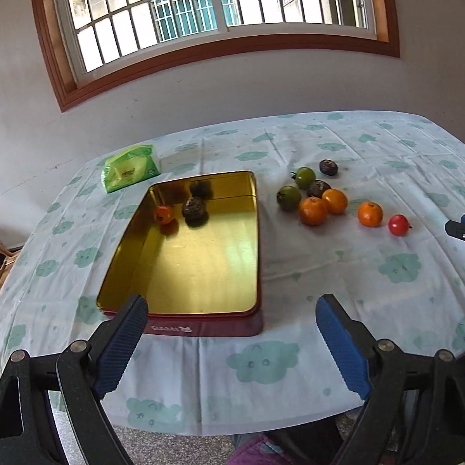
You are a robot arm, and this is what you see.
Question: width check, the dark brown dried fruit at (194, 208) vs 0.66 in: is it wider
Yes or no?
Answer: Yes.

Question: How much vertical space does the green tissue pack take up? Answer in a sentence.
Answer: I'd say 2.5 in.

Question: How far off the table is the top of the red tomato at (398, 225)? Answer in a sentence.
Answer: Its top is 1.0 in up.

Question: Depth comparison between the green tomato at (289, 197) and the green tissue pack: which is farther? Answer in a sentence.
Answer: My answer is the green tissue pack.

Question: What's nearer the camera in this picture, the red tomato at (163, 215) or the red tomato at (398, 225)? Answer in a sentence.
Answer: The red tomato at (398, 225) is the nearer one.

